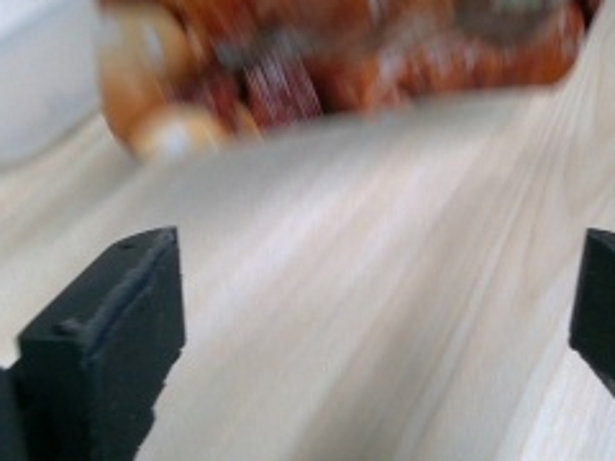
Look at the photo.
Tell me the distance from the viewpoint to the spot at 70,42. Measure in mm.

172 mm

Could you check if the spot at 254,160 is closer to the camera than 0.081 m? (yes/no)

No

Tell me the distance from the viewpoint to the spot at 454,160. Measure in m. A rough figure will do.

0.20 m

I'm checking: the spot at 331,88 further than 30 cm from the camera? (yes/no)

No

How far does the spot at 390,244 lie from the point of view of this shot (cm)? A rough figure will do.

18 cm

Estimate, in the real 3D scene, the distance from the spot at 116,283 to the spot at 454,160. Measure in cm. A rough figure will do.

15 cm

